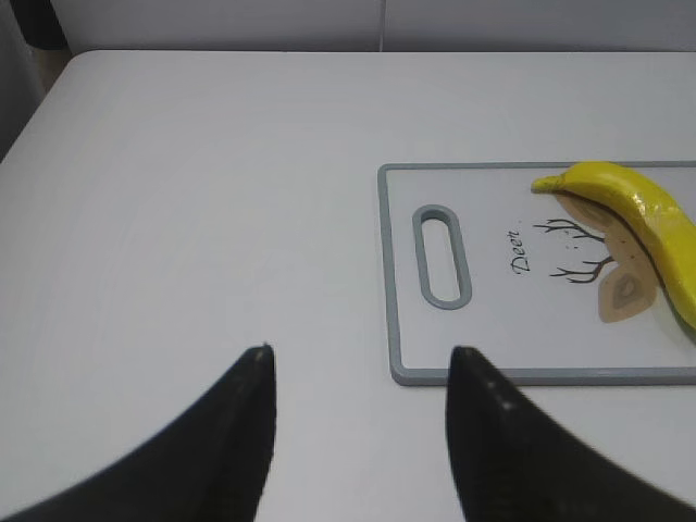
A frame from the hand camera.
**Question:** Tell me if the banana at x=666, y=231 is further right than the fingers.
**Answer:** yes

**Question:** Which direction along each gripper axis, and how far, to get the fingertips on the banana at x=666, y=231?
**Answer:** right: 24.2cm, down: 6.4cm and forward: 29.7cm

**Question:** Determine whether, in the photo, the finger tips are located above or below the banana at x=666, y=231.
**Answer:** below

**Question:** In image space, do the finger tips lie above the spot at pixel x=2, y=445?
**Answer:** yes

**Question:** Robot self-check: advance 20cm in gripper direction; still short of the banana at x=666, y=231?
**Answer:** yes

